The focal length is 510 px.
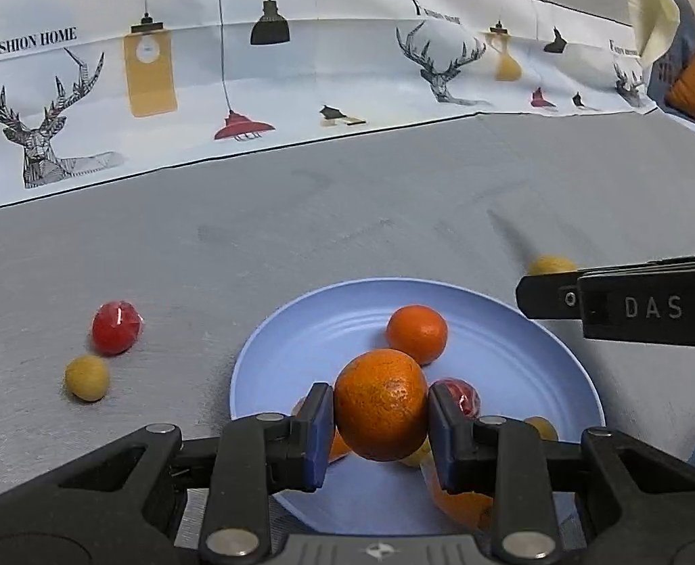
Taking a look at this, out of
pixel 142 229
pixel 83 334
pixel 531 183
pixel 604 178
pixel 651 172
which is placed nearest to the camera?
pixel 83 334

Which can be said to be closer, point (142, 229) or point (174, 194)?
point (142, 229)

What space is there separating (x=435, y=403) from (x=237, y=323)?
0.707ft

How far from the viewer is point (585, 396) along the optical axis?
0.259 m

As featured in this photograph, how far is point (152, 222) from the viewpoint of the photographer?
1.376ft

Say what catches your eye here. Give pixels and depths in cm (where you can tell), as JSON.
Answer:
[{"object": "light blue plate", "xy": [291, 344], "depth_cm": 29.5}, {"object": "red wrapped fruit", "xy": [461, 394]}, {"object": "printed cloth band", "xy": [264, 59]}, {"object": "yellow-brown ball", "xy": [88, 377], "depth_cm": 24.9}]

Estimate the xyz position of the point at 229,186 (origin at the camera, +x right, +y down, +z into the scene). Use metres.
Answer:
(-0.117, -0.094, 0.484)

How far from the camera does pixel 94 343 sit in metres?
0.292

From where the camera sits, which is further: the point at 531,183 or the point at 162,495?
the point at 531,183

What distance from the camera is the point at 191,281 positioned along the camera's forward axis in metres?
0.357

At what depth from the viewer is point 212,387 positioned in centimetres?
27.7

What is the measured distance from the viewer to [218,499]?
7.3cm

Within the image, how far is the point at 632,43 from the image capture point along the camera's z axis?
40.50 inches

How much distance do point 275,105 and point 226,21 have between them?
13.6 cm

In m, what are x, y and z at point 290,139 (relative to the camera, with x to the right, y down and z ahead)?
(-0.072, -0.176, 0.602)

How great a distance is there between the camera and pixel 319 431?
0.115 metres

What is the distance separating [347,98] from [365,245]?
14.63 inches

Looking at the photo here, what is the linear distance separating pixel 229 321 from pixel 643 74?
1.252 meters
